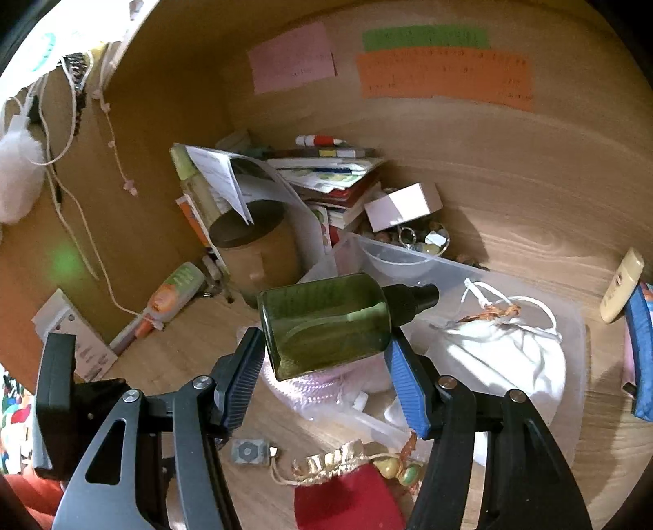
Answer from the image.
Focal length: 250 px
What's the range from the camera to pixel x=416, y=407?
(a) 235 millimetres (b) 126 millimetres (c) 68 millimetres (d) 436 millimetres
c
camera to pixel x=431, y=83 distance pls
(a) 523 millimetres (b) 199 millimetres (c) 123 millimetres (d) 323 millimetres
b
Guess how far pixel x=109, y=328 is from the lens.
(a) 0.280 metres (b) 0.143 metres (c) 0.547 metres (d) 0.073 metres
a
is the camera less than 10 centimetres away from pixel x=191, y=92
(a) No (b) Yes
a
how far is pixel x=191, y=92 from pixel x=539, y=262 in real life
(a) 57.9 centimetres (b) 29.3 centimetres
a
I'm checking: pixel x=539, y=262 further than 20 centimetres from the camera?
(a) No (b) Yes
b
